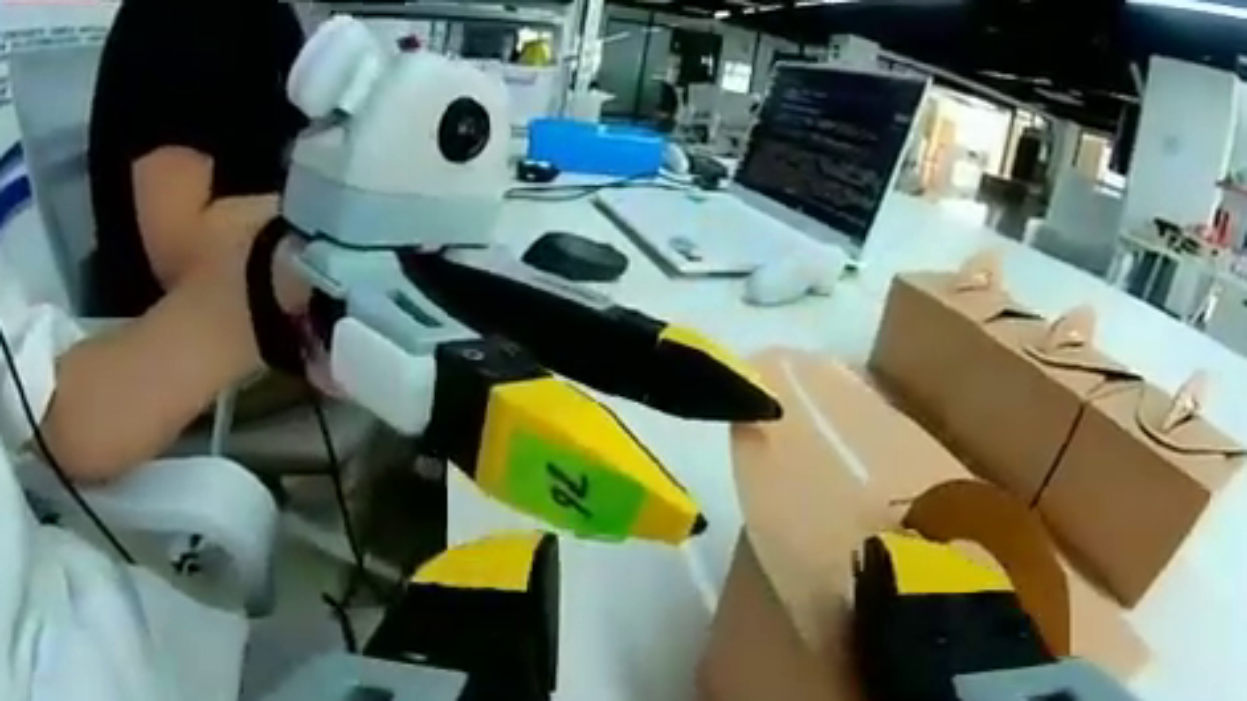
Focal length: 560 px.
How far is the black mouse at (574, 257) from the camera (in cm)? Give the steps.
Actual size ≈ 9.4 cm
Opposite edges: (529, 244), (623, 272)
Apparent size = √((623 - 529)² + (272 - 244)²) = 98 px
Depth = focal length · actual size / apparent size = 560 · 9.4 / 98 = 53.7 cm
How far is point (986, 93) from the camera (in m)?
5.041
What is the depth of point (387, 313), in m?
0.121
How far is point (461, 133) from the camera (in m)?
0.169
